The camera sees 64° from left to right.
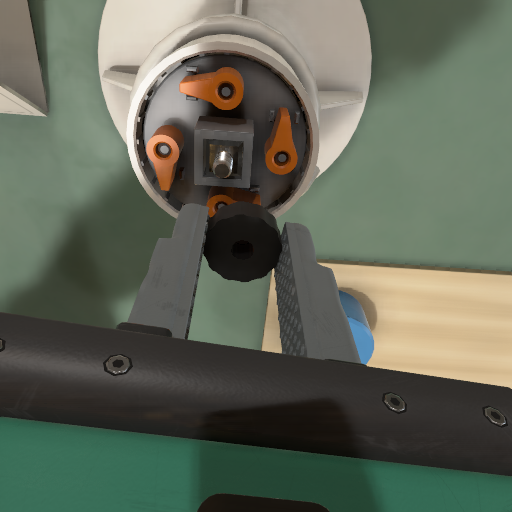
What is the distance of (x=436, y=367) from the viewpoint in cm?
51.9

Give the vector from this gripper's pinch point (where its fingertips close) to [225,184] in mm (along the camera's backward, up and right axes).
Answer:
(-19, 24, -8)

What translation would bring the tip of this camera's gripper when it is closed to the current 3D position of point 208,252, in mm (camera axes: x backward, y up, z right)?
(10, -7, -13)

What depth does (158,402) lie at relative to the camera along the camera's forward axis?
65mm

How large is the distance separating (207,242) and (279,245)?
1.06 inches

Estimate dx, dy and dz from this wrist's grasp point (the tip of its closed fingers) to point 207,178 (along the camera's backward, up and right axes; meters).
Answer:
(-0.017, 0.026, -0.016)

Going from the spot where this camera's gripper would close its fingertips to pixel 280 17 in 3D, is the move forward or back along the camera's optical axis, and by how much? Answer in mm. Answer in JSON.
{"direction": "forward", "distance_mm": 128}

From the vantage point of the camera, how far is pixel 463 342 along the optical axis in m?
0.495

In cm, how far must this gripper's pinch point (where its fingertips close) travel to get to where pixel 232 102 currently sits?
5.6

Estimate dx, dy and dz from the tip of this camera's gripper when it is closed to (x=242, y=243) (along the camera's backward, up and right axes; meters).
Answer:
(-0.002, -0.003, 0.000)

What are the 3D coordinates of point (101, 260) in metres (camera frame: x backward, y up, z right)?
(-0.436, -0.005, -0.165)

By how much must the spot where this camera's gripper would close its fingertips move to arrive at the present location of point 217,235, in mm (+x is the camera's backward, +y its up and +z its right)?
(14, -1, -9)

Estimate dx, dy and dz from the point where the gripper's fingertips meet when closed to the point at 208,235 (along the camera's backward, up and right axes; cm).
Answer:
(1.4, -0.1, -1.2)

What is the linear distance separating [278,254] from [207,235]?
0.028 meters

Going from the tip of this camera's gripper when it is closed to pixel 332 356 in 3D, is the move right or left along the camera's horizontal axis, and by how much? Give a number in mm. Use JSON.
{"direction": "right", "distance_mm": 24}

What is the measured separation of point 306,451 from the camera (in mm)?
66

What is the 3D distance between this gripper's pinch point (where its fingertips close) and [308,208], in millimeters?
251

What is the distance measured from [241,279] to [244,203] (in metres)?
0.030

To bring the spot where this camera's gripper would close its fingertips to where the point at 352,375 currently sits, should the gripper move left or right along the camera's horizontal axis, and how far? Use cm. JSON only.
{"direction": "right", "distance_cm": 2.4}

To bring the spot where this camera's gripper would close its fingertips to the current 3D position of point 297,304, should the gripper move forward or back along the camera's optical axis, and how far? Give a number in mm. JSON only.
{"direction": "back", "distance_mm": 46}
